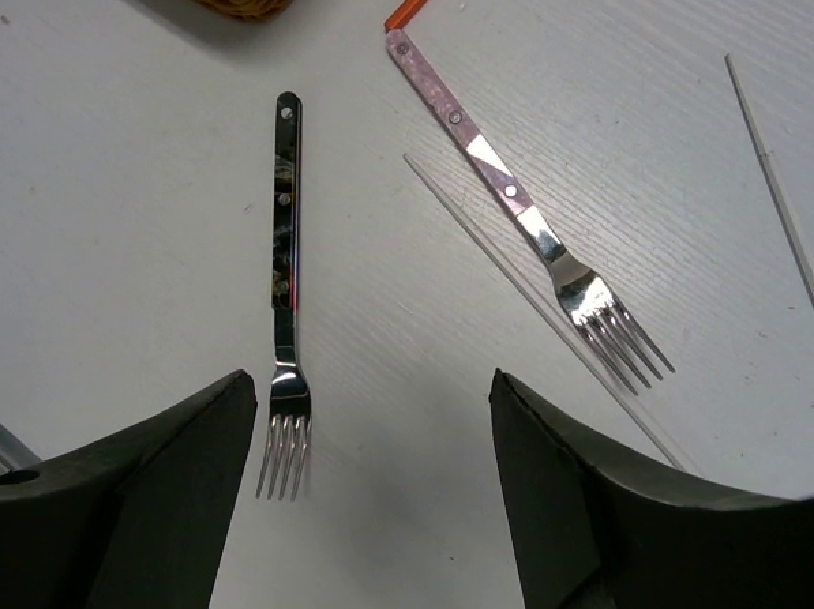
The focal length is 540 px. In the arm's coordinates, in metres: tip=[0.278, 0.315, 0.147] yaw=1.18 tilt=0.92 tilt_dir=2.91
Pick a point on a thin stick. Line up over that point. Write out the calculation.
Thin stick: at (765, 160)
Spot straight below the gripper: (432, 361)
Gap right in the picture ~ 0.154 m
Gap up in the picture ~ 0.097 m
Picture right, in the arm's axes = (cos(yaw), sin(yaw)) = (cos(1.18), sin(1.18)) = (0.381, 0.925)
Picture up, in the arm's axes = (-sin(yaw), cos(yaw)) = (-0.925, 0.381)
Move = gap right * picture right + gap up * picture up = 0.154 * (0.381, 0.925) + 0.097 * (-0.925, 0.381) = (-0.031, 0.179) m
Target = tip + move = (0.278, 0.315) + (-0.031, 0.179) = (0.247, 0.494) m
Length of the move = sqrt((-0.031)**2 + 0.179**2) = 0.182 m
Lined up before the move (within 0.02 m)? 0.182 >= 0.02, so no
